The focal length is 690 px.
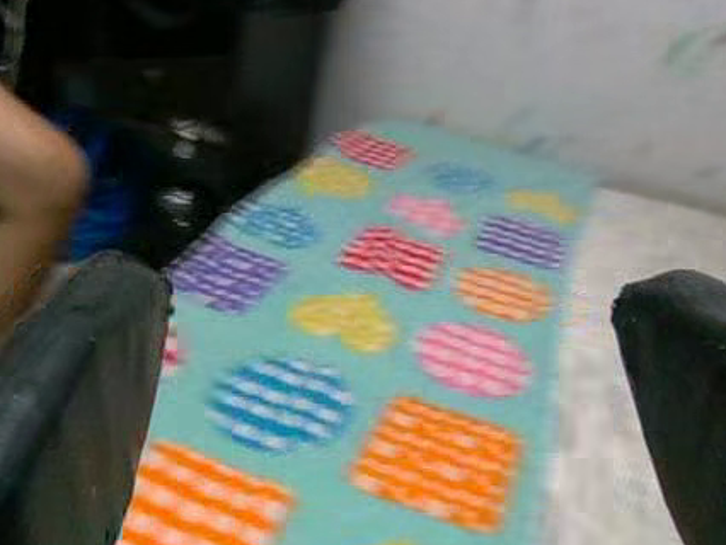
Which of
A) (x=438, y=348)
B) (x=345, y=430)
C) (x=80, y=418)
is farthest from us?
(x=438, y=348)

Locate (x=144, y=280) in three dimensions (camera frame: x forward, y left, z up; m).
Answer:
(0.088, 0.028, -0.001)

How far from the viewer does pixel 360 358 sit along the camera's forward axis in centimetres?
73.1

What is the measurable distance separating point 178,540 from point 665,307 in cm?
48.6

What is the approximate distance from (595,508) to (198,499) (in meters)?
0.333

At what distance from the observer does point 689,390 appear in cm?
8.5

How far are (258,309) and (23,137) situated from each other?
1.253 feet

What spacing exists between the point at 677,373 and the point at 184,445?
54.8 cm

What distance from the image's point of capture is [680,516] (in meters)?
0.089

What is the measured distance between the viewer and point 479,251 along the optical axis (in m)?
0.982

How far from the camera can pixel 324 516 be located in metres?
0.545

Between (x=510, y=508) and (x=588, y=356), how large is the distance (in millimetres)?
276

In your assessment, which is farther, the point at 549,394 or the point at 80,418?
the point at 549,394

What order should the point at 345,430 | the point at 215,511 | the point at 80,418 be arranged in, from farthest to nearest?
the point at 345,430
the point at 215,511
the point at 80,418

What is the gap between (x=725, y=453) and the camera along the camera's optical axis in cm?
7.7

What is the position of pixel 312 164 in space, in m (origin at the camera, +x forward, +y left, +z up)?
(1.136, 0.083, 0.176)

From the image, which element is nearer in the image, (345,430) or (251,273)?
(345,430)

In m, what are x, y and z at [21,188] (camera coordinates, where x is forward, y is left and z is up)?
(0.861, 0.431, 0.106)

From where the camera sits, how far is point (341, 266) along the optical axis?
2.899 feet

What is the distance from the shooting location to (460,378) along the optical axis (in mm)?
728

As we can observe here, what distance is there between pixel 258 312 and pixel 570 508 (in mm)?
373

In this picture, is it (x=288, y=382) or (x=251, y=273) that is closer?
(x=288, y=382)

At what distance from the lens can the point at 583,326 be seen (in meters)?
0.863
